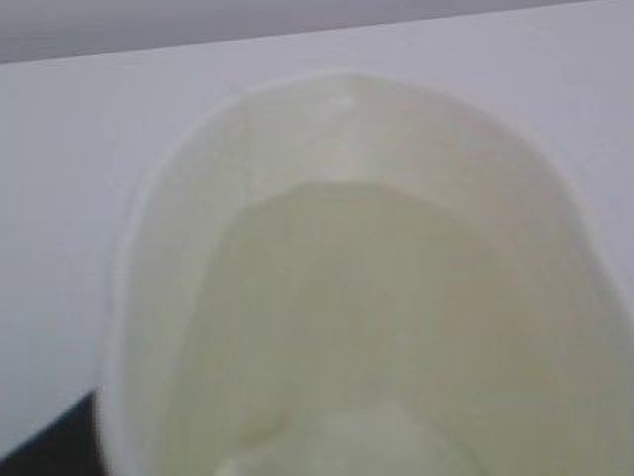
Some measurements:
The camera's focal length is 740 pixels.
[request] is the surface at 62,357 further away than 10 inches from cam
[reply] nope
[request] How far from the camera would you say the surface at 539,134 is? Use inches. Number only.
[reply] 9.8
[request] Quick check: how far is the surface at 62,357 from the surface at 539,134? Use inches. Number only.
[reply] 6.4
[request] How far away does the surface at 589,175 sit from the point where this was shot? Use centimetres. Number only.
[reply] 23.4
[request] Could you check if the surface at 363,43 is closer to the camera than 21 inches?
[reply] yep
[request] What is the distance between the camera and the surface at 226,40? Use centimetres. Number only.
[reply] 34.4
